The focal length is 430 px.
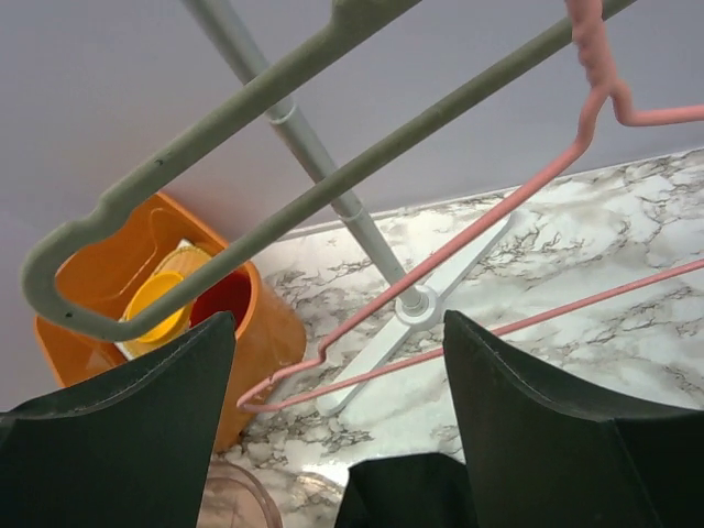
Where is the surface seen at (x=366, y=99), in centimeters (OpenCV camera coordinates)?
(1.4, -19.9, 51.4)

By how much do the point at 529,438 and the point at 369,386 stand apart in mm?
514

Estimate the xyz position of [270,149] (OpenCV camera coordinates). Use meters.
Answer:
(-0.117, -0.161, 0.594)

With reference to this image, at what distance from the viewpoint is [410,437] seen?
1.720 feet

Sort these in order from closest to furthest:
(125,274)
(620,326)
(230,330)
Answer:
(230,330)
(620,326)
(125,274)

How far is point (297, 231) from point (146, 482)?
67.4 cm

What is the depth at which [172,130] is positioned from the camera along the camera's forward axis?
56.9cm

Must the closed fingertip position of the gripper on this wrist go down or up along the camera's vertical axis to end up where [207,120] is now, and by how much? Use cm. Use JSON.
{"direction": "up", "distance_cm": 7.1}

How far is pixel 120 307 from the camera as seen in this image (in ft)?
2.485

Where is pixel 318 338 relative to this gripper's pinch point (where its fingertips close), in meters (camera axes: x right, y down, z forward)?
(-0.048, 0.086, 0.488)

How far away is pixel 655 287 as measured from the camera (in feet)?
1.620

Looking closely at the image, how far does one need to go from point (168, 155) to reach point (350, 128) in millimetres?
430

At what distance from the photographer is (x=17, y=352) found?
2.318 ft

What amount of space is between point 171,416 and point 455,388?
81mm

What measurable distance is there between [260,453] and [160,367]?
55.4 cm

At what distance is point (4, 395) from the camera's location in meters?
0.679

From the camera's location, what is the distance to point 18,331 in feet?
2.338

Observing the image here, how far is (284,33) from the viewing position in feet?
1.453

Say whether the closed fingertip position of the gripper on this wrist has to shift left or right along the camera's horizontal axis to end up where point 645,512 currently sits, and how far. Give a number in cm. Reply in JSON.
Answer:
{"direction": "right", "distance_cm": 4.1}

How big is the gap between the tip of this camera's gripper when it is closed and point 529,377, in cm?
7.4

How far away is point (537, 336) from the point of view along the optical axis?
1.706ft

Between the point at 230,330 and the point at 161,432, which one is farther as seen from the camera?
the point at 230,330

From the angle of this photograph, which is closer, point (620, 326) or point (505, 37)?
point (505, 37)

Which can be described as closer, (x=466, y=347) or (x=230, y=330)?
(x=466, y=347)

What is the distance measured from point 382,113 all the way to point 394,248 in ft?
0.672

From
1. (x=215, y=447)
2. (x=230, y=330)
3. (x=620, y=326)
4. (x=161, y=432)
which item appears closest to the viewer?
(x=161, y=432)

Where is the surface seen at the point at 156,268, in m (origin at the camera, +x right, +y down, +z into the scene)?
(-0.361, 0.005, 0.782)
